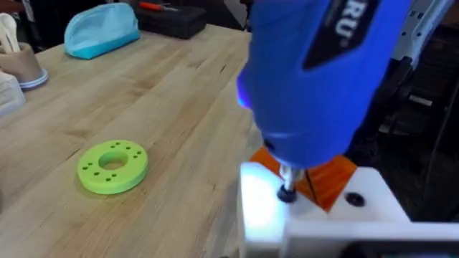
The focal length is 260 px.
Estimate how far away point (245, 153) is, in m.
0.420
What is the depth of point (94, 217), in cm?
30.4
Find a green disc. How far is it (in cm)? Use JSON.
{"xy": [113, 162], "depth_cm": 36.7}
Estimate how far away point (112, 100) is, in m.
0.498
